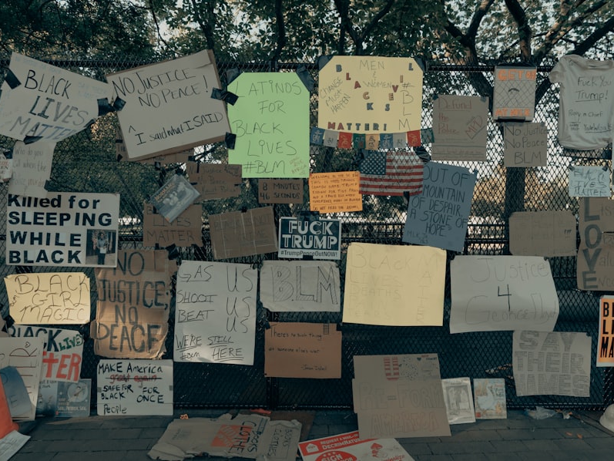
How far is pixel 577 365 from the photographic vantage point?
392cm

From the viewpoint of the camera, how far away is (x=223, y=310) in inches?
152

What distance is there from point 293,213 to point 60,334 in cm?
234

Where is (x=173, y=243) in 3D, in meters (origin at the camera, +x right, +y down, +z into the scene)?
(-1.16, 0.12, 3.78)

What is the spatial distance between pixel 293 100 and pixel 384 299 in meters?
1.89

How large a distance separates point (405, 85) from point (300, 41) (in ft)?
25.5

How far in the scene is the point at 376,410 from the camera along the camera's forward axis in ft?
12.3

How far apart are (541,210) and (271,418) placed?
3057 millimetres

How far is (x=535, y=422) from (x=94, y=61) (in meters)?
4.95

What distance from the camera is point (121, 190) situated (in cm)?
384

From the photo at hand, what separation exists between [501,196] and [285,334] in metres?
2.29

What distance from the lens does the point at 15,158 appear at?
3.64m

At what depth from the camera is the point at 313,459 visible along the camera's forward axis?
10.9 ft

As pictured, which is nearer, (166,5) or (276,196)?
(276,196)

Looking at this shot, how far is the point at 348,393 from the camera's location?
16.7 ft

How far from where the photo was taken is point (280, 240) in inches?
149

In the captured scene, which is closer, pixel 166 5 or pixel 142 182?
pixel 142 182

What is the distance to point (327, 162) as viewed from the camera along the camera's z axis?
3808mm

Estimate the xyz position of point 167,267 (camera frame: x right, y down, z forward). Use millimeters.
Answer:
(-1225, 328, 3823)

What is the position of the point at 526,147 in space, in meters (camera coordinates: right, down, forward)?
(1.90, -0.72, 3.70)
